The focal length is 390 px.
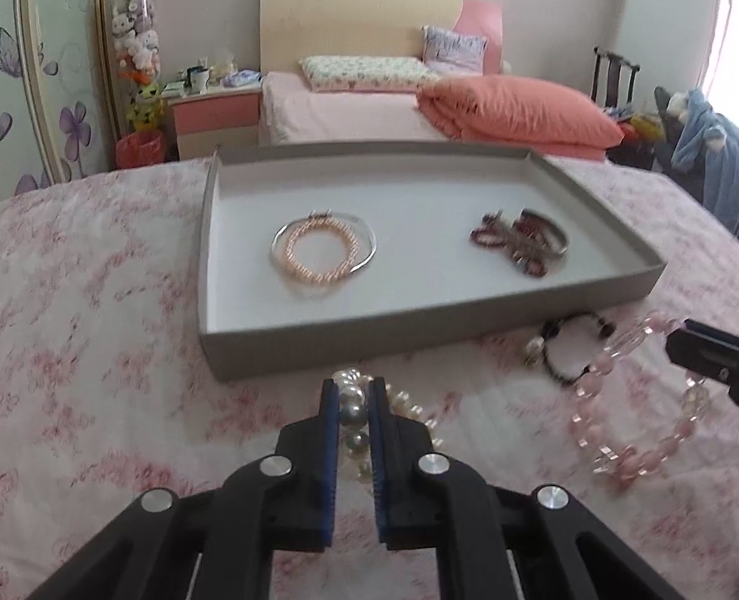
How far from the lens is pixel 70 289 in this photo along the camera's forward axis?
0.679 feet

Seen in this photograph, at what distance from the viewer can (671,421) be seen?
17.6 cm

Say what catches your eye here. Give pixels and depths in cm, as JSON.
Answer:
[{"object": "grey tray", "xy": [418, 321], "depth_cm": 18.3}, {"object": "floral bedspread", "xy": [41, 390], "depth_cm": 15.1}]

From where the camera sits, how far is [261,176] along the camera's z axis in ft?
1.012

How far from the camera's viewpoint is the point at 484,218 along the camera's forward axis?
29.8 cm

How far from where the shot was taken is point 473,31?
1894 millimetres

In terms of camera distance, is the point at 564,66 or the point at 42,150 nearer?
the point at 42,150

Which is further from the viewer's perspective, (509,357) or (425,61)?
(425,61)

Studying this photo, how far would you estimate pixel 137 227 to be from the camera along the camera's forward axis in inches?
10.31

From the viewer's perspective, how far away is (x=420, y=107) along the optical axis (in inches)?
58.15

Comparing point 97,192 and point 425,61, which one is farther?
point 425,61

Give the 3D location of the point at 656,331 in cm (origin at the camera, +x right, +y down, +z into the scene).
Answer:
(20.9, 2.4, 22.5)

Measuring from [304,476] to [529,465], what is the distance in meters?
0.129

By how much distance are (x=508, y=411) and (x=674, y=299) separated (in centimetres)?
22.5

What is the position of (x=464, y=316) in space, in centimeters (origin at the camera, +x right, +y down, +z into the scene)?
(4.8, 0.8, 19.1)

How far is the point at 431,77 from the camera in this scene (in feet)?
5.449

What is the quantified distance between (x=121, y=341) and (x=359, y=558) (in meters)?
0.167

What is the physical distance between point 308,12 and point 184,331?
6.920ft
